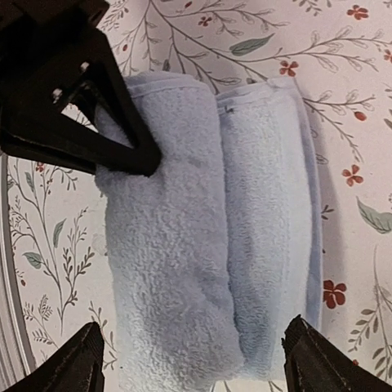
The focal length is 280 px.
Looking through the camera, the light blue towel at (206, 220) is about 13.5 centimeters away.
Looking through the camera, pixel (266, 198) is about 15.0 centimeters away.
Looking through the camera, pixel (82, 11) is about 9.5 centimeters away.
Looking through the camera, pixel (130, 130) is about 13.7 centimeters away.
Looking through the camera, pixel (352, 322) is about 13.0 centimeters away.
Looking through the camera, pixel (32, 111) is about 9.4 centimeters away.
